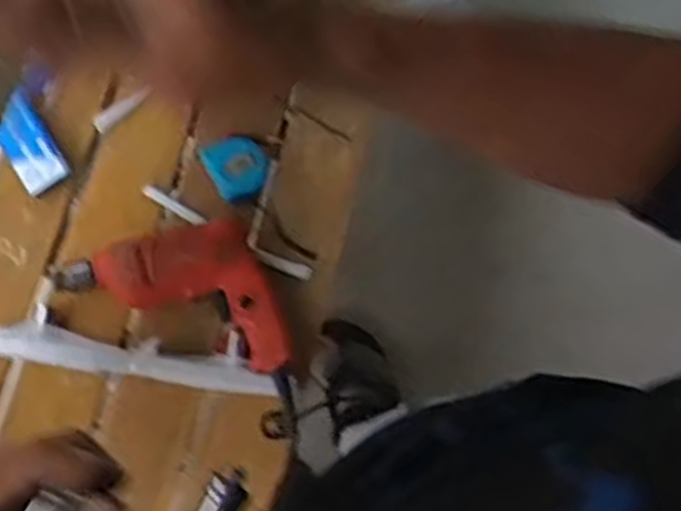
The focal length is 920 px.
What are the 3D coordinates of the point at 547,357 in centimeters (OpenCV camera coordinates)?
(32.0, 15.6, 150.4)

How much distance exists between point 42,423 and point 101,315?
5.08 inches

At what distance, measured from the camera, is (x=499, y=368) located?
59.80 inches

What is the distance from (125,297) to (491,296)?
691 millimetres

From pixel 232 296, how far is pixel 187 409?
0.127 metres

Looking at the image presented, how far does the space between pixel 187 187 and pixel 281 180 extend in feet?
0.353

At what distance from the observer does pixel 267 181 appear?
3.393 ft

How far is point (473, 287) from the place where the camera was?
58.22 inches

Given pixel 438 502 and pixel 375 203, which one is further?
pixel 375 203

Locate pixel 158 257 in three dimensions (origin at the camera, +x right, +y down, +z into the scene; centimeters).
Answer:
(-19.1, 0.3, 95.2)

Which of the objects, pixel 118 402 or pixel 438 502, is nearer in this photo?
pixel 438 502

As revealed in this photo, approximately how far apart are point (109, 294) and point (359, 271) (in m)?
0.570

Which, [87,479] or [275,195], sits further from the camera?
[275,195]

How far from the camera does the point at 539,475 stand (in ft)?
1.359

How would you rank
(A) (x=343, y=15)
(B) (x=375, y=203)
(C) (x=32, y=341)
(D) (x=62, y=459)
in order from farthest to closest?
(B) (x=375, y=203)
(C) (x=32, y=341)
(A) (x=343, y=15)
(D) (x=62, y=459)

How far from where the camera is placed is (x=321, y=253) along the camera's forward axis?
105.1 cm

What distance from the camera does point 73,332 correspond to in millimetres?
968

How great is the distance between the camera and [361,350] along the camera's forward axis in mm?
1430

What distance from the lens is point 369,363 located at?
4.668 feet

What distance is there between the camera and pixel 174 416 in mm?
965

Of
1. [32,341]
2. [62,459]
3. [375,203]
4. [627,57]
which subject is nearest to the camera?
[62,459]

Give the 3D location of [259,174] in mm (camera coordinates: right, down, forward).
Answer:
(-92, -91, 1027)

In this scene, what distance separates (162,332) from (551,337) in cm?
70.9
